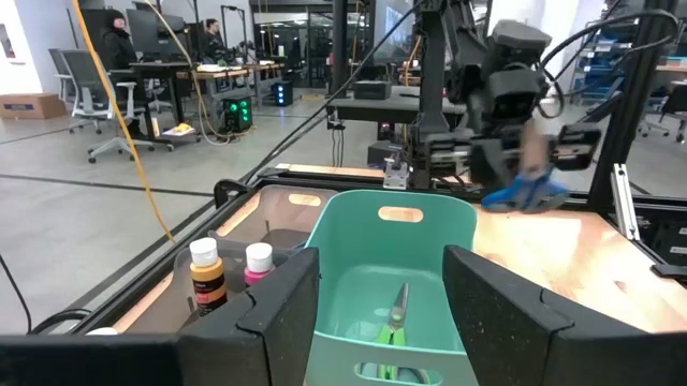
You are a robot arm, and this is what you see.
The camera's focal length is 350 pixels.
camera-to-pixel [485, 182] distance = 0.39 m
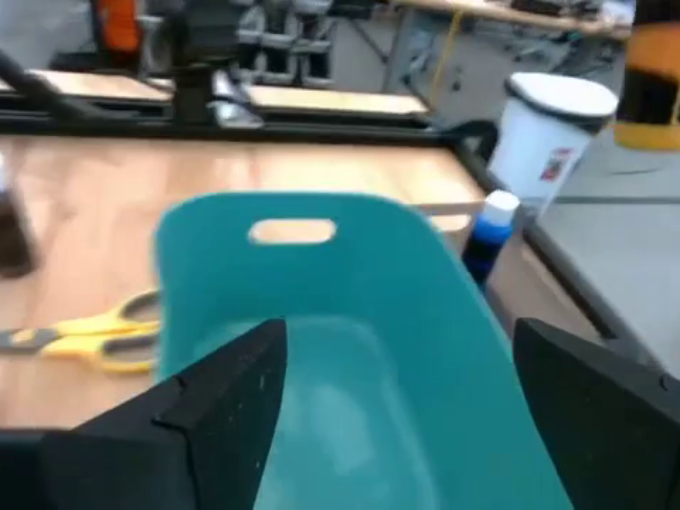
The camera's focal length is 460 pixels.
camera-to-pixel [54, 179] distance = 0.49 m
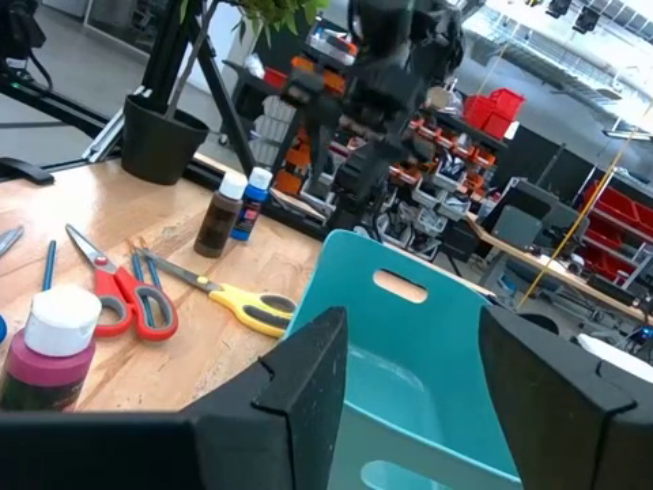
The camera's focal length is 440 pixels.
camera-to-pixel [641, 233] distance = 3.99 m
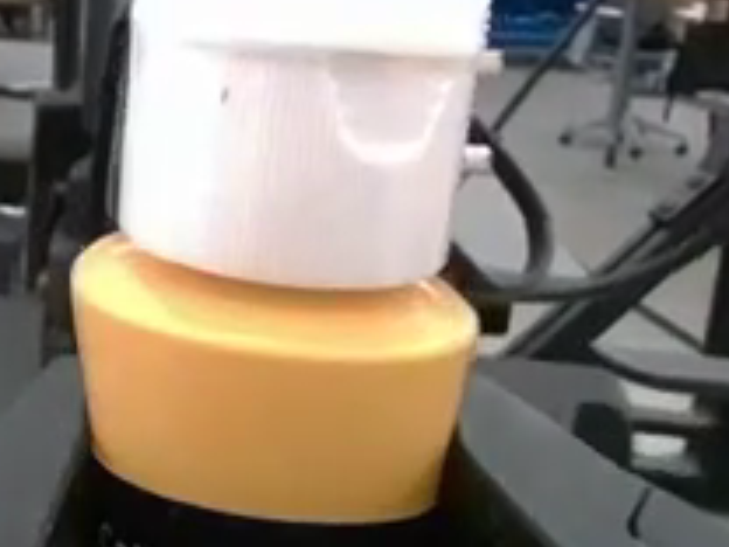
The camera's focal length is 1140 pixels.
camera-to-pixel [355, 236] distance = 0.08 m
